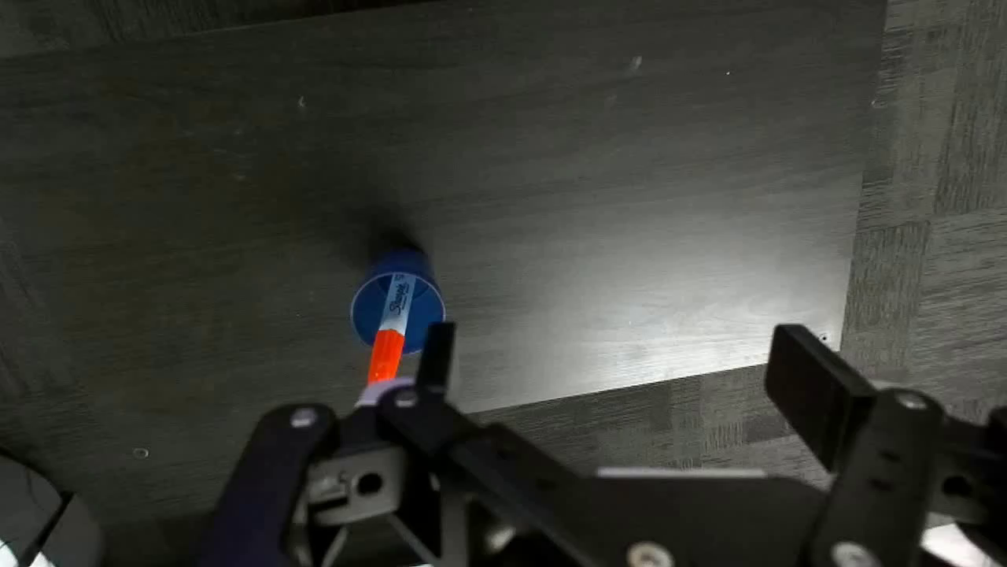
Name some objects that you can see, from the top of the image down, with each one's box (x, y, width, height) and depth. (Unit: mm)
blue plastic cup: [350, 249, 95, 105]; 500 mm
orange sharpie marker: [367, 273, 49, 111]; 458 mm

